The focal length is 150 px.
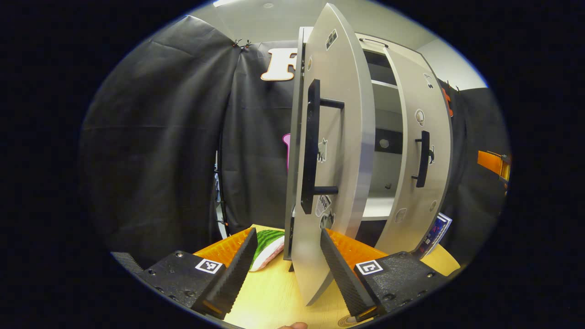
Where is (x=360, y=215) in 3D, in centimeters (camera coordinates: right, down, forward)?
(5.5, 4.5, 10.4)

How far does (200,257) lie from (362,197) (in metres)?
0.12

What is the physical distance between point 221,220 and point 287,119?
695 millimetres

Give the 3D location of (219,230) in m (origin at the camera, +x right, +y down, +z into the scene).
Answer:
(-0.418, 0.412, 0.696)

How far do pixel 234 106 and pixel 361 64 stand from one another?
70.9 cm

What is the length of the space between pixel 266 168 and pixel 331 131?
582 millimetres

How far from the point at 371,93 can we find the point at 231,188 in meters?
0.71

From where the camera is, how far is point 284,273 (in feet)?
1.30

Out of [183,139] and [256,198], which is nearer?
[183,139]

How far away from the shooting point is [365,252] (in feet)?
0.26

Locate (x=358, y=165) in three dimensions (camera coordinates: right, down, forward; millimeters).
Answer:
(49, -2, 100)

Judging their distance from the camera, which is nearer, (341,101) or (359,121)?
(359,121)

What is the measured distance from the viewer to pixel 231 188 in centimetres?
67.7

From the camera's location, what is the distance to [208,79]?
18.53 inches

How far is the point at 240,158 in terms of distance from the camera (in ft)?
2.26

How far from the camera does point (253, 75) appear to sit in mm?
655

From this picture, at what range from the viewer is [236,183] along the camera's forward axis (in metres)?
0.69

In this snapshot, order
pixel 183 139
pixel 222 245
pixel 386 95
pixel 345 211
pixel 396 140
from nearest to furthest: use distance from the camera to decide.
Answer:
pixel 222 245, pixel 345 211, pixel 386 95, pixel 183 139, pixel 396 140

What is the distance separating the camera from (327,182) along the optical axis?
0.16 m

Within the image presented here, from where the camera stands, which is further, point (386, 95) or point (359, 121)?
point (386, 95)

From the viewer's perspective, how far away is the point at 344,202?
4.56 inches

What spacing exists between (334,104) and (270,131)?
595 mm

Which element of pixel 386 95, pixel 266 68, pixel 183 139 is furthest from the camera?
pixel 266 68
